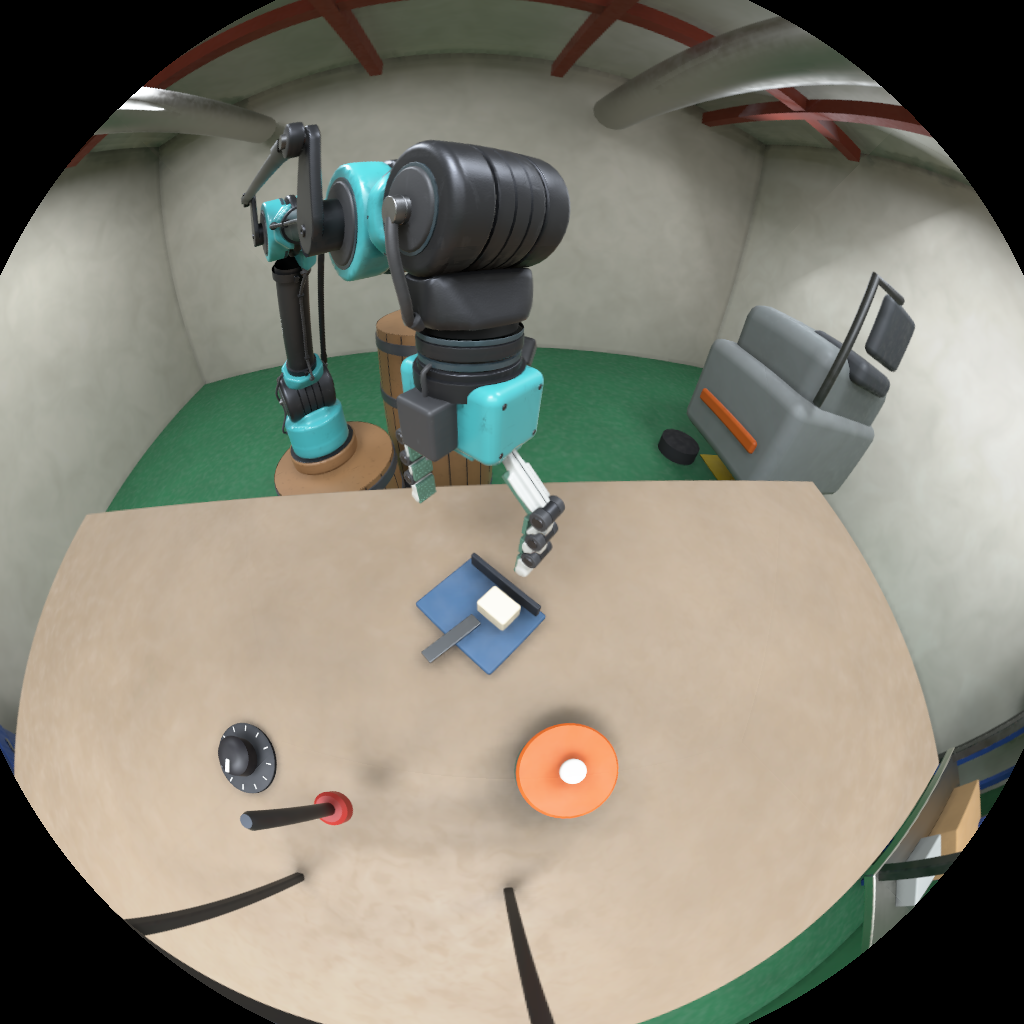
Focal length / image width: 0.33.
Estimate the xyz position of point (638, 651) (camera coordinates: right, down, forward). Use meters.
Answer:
(0.185, 0.204, 0.445)

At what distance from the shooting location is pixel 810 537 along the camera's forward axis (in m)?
0.625

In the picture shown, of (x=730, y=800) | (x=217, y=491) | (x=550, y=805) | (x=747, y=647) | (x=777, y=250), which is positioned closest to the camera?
(x=550, y=805)

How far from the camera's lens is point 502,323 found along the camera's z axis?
155 mm

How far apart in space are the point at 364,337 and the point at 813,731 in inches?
156.81

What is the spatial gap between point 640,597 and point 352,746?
473 millimetres

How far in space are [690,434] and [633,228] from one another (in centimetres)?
216.8

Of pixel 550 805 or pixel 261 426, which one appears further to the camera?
pixel 261 426

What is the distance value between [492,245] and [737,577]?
65.4 centimetres

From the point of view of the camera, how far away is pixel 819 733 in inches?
12.61

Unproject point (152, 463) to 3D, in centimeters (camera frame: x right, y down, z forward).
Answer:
(-326.9, -44.1, 181.7)

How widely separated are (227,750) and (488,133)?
378.2cm

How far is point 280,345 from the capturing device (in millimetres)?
2777

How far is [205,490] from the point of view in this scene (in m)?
1.671

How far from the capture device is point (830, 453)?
1.287 m

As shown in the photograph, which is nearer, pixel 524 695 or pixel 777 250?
pixel 524 695

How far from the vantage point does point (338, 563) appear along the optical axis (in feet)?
1.654

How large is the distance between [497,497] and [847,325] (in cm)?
336.6

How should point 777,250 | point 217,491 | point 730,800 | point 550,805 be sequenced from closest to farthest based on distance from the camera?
point 550,805 → point 730,800 → point 217,491 → point 777,250

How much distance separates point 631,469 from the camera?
2.065m

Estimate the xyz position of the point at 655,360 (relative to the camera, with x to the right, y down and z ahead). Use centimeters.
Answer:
(170.6, -180.1, 352.0)

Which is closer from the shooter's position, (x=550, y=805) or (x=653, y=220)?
(x=550, y=805)

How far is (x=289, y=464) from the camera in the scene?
0.813m
